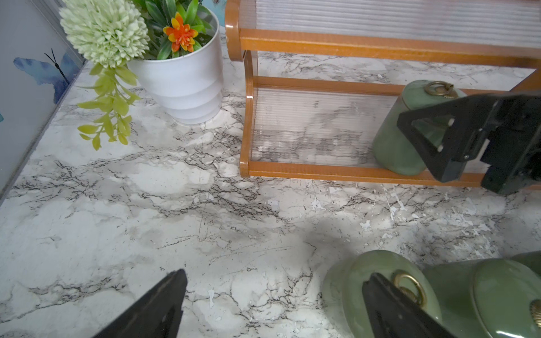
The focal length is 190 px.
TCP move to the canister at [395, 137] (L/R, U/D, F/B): Right: 5.9 inches / up: 0.7 inches / forward: 6.4 inches
